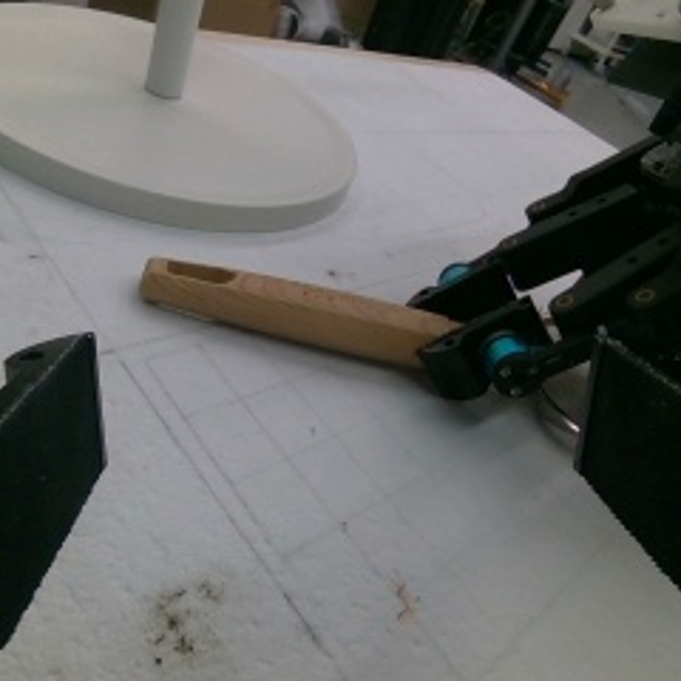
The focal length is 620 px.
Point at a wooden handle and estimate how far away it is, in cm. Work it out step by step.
Position in the image: (344, 322)
Edges: (142, 274), (429, 342)
Span in the image = √((429 − 142)² + (342 − 274)²) = 295 px
Physical span ≈ 10.0 cm
Distance from the camera = focal length × physical span / span in the image = 620 × 10.0 / 295 = 21.0 cm
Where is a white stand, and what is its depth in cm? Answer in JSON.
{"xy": [208, 148], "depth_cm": 27.9}
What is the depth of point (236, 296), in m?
0.20
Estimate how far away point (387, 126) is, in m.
0.42
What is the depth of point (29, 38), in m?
0.31
